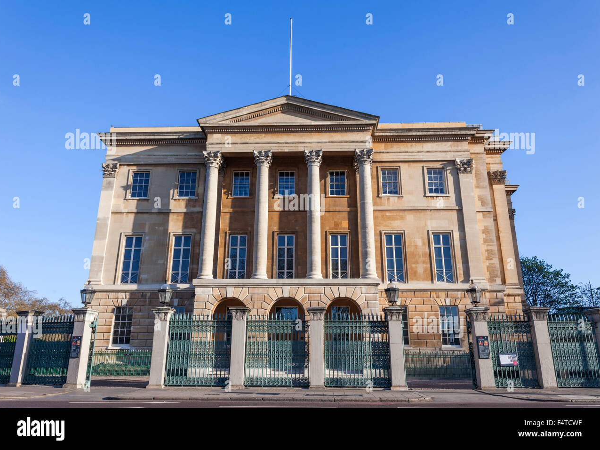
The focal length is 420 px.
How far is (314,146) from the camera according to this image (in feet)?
94.6

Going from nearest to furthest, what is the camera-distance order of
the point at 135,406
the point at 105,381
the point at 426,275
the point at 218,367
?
the point at 135,406 → the point at 218,367 → the point at 105,381 → the point at 426,275

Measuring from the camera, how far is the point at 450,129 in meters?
29.5

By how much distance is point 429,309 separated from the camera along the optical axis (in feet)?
86.6

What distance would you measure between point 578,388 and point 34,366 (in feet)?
74.2

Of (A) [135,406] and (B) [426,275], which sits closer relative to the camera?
(A) [135,406]

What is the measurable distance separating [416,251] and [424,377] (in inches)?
335

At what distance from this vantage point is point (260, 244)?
26.8 meters

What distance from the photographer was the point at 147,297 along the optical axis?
27.6 metres

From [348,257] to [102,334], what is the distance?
16.9m

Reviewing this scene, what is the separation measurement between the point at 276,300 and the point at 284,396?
11.7 metres

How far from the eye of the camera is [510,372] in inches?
652

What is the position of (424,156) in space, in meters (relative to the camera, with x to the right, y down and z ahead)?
(8.94, -4.88, 29.78)

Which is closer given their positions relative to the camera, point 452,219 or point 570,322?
point 570,322

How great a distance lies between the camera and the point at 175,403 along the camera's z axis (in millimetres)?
12221

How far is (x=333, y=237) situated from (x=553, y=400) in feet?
56.4

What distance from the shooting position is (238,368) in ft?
53.0

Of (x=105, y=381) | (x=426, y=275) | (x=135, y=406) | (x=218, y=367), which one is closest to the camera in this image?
(x=135, y=406)

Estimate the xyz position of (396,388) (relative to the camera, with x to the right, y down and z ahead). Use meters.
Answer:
(3.65, 6.19, 15.73)

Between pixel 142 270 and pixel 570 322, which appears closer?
pixel 570 322

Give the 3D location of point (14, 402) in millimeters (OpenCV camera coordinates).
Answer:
(-8416, 5218, 12221)

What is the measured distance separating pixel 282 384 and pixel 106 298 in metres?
16.9

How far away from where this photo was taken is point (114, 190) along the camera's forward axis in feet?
99.4
